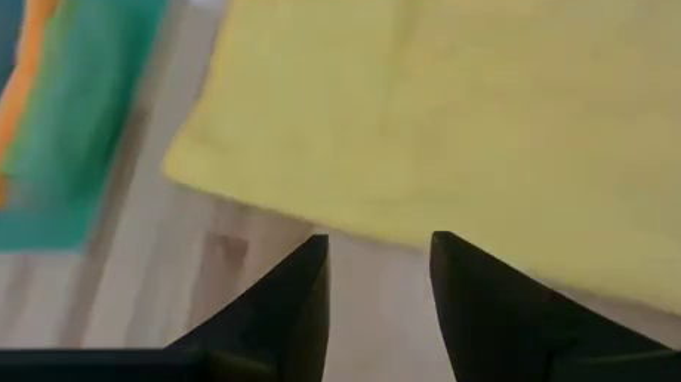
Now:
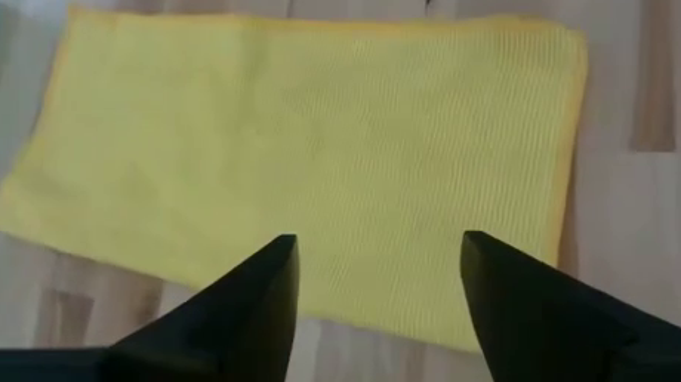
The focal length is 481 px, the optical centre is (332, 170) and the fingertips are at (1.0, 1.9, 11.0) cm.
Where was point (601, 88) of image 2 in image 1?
out of view
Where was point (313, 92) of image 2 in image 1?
[472, 48]
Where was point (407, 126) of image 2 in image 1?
[578, 76]
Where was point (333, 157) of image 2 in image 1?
[497, 109]
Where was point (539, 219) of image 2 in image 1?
out of view
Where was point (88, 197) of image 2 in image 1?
[248, 151]
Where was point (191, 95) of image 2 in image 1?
[348, 57]
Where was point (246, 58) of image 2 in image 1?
[404, 18]
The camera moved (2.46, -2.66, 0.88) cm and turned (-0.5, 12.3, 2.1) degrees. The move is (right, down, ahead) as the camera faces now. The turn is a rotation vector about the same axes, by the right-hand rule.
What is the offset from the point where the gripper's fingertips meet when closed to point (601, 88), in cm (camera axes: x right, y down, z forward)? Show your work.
In image 1: out of view, so can't triangulate
Depth ≈ 19.6 cm
Right of the camera ≈ 11.1 cm
Down from the camera ≈ -3.4 cm
Offset = (right, down, depth) - fingertips = (11.1, -3.4, 19.6) - (1.0, 1.9, 11.0) = (10.1, -5.3, 8.6) cm
Would closing now pinch that exact spot? no
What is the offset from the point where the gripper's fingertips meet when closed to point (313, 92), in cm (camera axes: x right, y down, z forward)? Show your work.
In image 1: (472, 48)
Lens distortion: small
With the camera's turn undone = (472, 48) rotated by (0.5, -12.3, -2.1) degrees = (361, 45)
Disparity in x = 361 - 313 = 48 px
Pixels from centre = 361 - 332 = 29 px
Depth = (focal length * move right - pixels from centre * move ahead) / disparity = (481 * 2.46 - 29 * 0.88) / 48 = (1183.26 - 25.52) / 48 = 1157.74 / 48 = 24.1 cm
Right of the camera = (x - centre x) * depth / focal length = (313 - 332) * 24.1 / 481 = -1.0 cm
Down from the camera = (y - centre y) * depth / focal length = (92 - 170) * 24.1 / 481 = -3.9 cm
Offset = (right, down, depth) - fingertips = (-1.0, -3.9, 24.1) - (1.0, 1.9, 11.0) = (-2.0, -5.8, 13.1) cm
Would closing now pinch that exact spot? no
